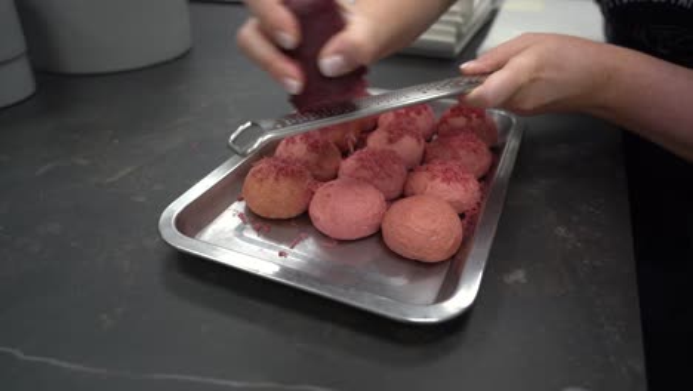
[request] Give the depth of the metal baking tray at pixel (333, 259) relative to the camera.
[reply] approximately 0.603 meters
[request] Distance between the stainless steel grater at pixel (347, 111) and the metal baking tray at pixel (333, 259) please
[reply] approximately 0.128 meters
